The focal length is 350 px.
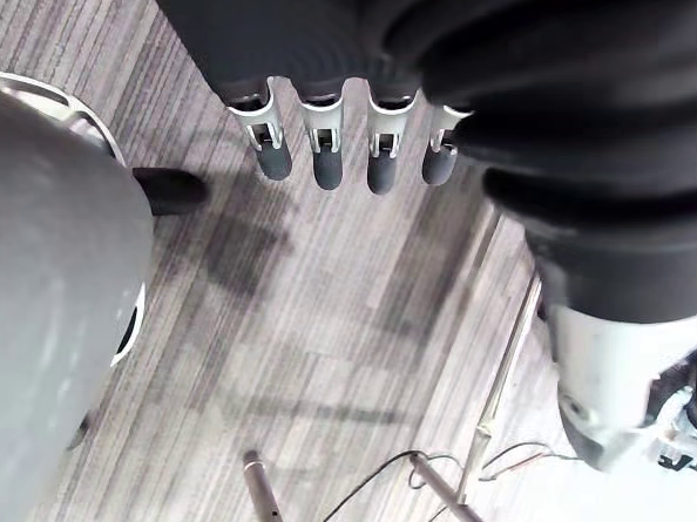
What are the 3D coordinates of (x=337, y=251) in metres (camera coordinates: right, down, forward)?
(-0.020, -0.017, 0.678)

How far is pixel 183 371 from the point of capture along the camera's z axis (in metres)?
0.603

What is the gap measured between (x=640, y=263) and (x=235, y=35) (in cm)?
9.1

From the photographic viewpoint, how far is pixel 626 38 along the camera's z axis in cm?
4.1

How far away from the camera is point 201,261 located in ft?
1.934

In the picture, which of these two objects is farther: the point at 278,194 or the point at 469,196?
the point at 469,196

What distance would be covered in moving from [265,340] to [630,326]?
0.625m

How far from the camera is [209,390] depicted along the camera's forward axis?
624 mm

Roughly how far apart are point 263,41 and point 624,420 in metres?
0.150

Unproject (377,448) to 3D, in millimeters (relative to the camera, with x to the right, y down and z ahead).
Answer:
(65, 420, 788)

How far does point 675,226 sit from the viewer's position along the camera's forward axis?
0.198 feet

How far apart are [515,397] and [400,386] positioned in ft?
1.286

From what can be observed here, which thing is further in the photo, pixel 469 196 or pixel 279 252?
pixel 469 196

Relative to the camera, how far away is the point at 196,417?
62.2cm

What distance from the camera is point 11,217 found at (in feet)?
0.346

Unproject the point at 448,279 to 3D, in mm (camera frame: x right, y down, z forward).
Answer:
(227, 43, 793)

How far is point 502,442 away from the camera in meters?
0.964

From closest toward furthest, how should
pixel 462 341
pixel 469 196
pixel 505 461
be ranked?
pixel 469 196
pixel 462 341
pixel 505 461

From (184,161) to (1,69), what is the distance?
0.222 metres

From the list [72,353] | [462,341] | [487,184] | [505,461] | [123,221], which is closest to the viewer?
[487,184]

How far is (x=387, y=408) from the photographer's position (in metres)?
0.781

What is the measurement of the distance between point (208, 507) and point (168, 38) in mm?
769
